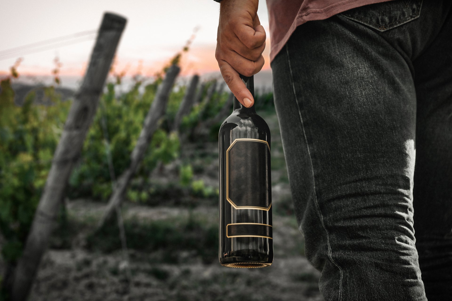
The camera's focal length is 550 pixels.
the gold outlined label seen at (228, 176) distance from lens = 0.79 m
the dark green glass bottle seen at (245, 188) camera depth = 0.77 m
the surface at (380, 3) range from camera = 0.74 m
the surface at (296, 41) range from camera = 0.79 m
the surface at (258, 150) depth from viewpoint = 0.79 m
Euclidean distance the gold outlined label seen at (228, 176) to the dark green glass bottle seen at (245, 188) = 0.03 m
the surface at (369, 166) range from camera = 0.72 m
